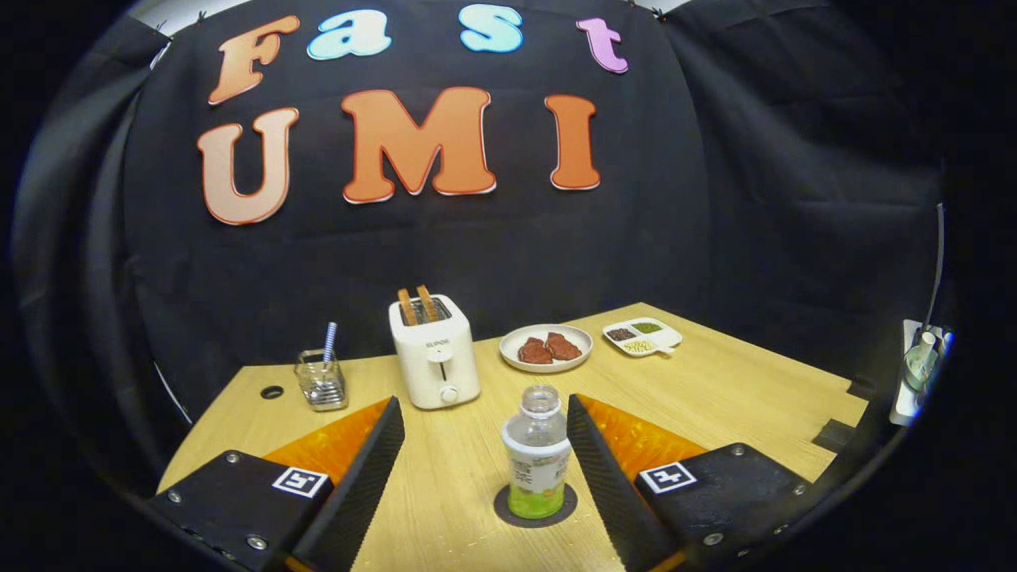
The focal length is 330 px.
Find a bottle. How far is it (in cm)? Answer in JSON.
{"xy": [537, 444], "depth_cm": 20.1}
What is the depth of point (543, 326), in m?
0.76
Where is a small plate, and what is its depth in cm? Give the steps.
Location: (519, 336)
Edge pixels: (500, 349), (590, 349)
Apparent size = 590 - 500 = 90 px
Actual size ~ 19.2 cm
Distance from the camera = focal length * actual size / apparent size = 330 * 19.2 / 90 = 70.4 cm
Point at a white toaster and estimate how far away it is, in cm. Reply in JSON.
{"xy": [434, 344], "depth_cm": 46.1}
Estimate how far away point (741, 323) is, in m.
1.01
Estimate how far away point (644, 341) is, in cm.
63.8
